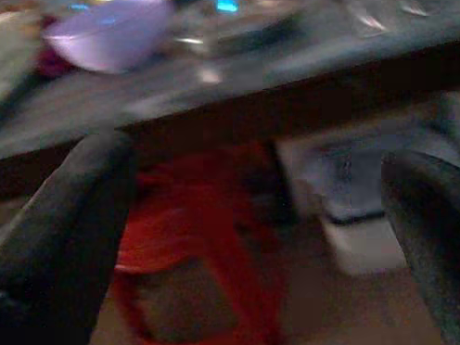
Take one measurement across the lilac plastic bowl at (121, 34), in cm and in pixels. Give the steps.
Actual size ≈ 13.1 cm
Edge pixels: (64, 57), (172, 14)
Apparent size = √((172 - 64)² + (57 - 14)²) = 116 px
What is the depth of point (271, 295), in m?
0.863
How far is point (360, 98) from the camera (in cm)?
33.3
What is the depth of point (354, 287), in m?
0.892
